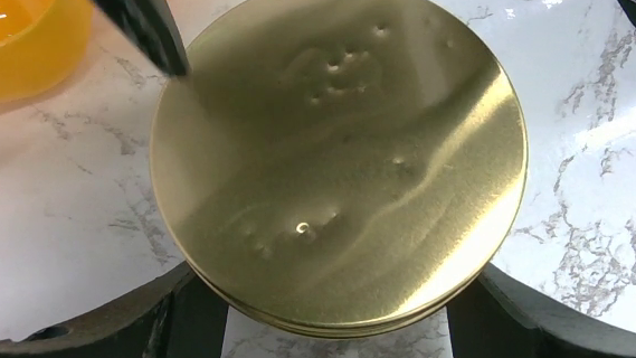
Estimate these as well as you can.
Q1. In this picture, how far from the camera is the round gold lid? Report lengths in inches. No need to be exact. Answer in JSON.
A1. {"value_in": 4}

